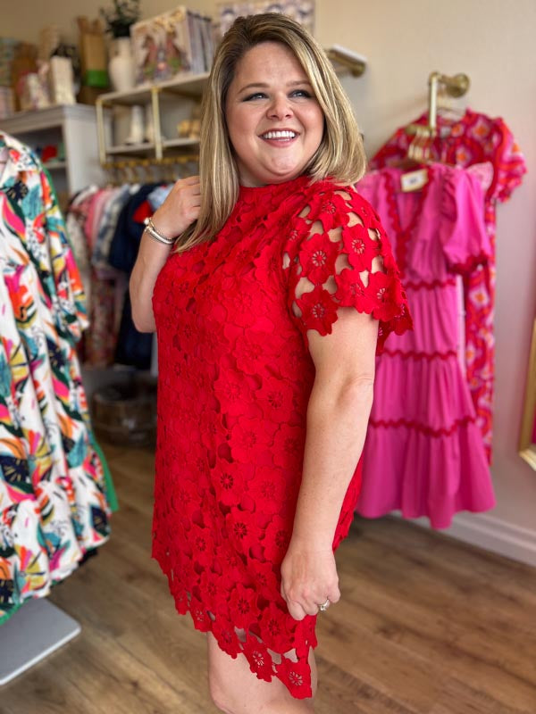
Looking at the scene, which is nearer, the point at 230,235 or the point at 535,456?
the point at 230,235

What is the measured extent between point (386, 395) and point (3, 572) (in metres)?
1.38

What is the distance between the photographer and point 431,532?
2518 mm

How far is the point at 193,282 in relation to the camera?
102 cm

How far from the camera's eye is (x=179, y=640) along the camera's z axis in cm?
189

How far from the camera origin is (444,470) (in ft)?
6.68

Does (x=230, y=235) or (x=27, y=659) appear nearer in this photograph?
(x=230, y=235)

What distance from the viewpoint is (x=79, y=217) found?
10.4ft

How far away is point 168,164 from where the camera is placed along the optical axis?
3180mm

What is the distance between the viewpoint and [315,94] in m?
0.95

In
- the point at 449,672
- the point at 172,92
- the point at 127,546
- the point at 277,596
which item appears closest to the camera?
the point at 277,596

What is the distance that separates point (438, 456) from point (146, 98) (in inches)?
97.7

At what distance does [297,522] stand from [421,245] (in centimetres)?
135

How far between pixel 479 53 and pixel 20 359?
6.17ft

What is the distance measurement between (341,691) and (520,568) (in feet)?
3.15

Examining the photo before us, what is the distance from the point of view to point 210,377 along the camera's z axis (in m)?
0.99

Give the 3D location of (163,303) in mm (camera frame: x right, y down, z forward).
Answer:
(-200, -102, 1099)

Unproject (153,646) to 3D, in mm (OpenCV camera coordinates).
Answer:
(-374, 943, 1872)

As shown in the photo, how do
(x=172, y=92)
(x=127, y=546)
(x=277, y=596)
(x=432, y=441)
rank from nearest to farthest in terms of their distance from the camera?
(x=277, y=596), (x=432, y=441), (x=127, y=546), (x=172, y=92)

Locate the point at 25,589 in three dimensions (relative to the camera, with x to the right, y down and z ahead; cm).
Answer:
(-70, 67, 165)

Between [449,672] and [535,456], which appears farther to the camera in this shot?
[535,456]

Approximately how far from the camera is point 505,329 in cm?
222

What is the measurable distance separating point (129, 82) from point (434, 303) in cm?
223
